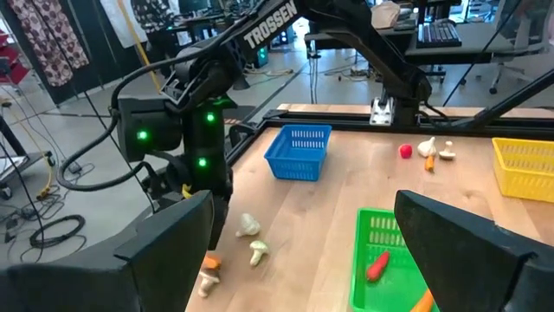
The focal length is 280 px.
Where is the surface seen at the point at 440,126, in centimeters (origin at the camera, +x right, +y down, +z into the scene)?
(37.1, -7.3, 64.3)

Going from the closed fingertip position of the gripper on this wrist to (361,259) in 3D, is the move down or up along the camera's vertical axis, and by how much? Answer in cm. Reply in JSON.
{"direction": "down", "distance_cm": 10.6}

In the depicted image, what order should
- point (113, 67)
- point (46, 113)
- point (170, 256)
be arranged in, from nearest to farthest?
point (170, 256) < point (46, 113) < point (113, 67)

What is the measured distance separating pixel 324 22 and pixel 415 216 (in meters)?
0.42

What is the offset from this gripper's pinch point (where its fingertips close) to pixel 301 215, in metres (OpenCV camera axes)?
(0.028, 0.077, 0.366)

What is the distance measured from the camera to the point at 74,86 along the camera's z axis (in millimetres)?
3978

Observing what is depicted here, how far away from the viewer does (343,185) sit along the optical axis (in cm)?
53.6

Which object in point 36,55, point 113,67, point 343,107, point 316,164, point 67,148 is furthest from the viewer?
point 113,67

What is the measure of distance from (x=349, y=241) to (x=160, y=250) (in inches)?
15.12

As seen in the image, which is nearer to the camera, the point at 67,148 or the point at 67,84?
the point at 67,148

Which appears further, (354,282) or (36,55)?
(36,55)

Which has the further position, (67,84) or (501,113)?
(67,84)

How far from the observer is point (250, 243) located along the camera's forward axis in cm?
43.7

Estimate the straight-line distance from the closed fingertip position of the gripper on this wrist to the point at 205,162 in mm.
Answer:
278

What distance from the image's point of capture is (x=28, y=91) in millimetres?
4113

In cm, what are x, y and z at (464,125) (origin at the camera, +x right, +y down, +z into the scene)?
(41.6, -7.5, 62.4)

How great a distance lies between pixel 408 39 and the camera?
46.28 inches

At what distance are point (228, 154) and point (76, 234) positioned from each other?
1756 millimetres

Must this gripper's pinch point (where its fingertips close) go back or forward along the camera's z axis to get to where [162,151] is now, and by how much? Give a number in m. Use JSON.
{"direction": "forward", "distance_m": 0.234}

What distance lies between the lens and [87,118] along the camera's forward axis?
3802 millimetres

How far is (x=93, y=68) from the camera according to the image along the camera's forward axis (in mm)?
4261

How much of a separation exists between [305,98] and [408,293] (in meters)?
3.12

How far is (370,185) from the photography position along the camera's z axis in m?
0.52

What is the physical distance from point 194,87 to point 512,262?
0.34 metres

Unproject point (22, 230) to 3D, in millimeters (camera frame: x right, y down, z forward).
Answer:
(-1773, 497, 1914)

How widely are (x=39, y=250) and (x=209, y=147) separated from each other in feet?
6.71

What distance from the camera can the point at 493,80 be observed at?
3.10 meters
